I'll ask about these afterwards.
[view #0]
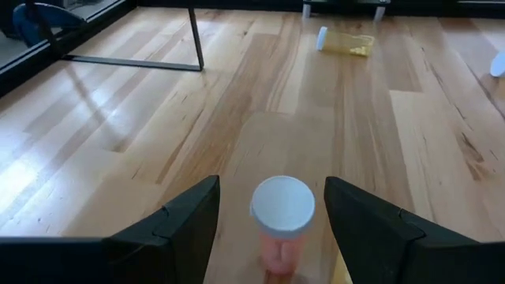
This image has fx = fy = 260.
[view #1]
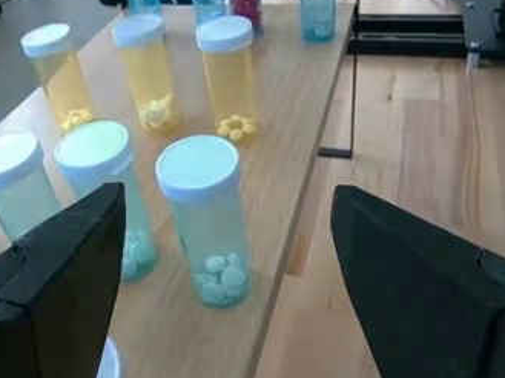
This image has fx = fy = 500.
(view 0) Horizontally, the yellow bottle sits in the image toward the right.
